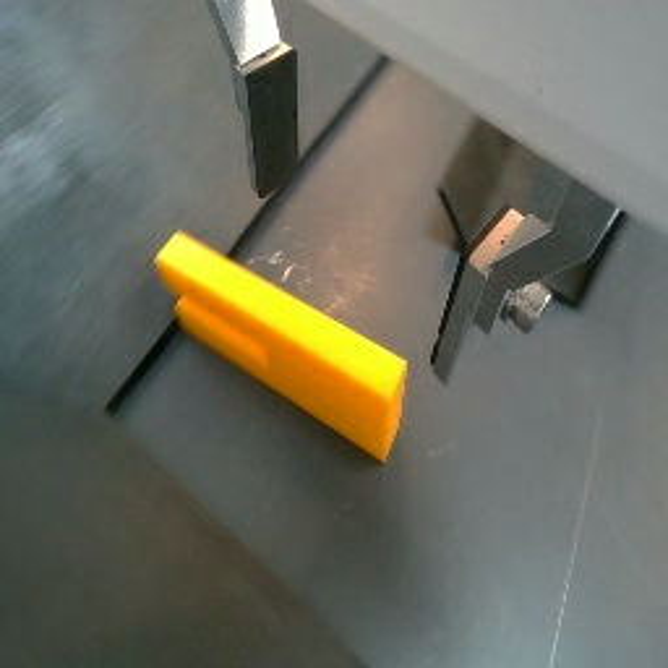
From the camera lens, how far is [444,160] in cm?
34.6

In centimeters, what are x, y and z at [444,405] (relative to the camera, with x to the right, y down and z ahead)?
(7.0, 3.1, 24.2)

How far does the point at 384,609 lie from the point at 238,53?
18.8 cm

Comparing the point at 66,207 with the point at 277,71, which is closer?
the point at 277,71

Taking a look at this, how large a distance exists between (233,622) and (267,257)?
193mm

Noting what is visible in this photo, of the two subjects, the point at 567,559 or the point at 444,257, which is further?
the point at 444,257

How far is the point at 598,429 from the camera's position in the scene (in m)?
0.23

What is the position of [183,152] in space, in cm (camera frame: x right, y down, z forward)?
(-9.9, -9.7, 28.4)

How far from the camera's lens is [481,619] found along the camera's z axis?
19.0cm

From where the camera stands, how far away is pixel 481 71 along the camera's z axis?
64mm

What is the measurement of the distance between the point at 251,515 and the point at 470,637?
0.381ft

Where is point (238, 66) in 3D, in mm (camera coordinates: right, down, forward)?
(-29, -67, 135)

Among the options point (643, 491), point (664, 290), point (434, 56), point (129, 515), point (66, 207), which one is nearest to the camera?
point (434, 56)

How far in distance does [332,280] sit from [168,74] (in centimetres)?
15.8

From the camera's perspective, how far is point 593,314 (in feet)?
0.87

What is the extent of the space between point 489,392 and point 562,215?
17.8 cm

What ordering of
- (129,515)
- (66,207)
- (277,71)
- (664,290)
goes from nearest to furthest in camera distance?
(277,71) < (129,515) < (66,207) < (664,290)

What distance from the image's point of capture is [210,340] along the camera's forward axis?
0.26 metres

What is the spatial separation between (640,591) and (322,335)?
17.7 cm

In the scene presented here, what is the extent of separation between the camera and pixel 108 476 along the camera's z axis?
199 millimetres

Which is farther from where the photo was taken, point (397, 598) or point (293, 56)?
point (397, 598)

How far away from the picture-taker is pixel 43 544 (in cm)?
15.4

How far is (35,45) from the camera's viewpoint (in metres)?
0.24
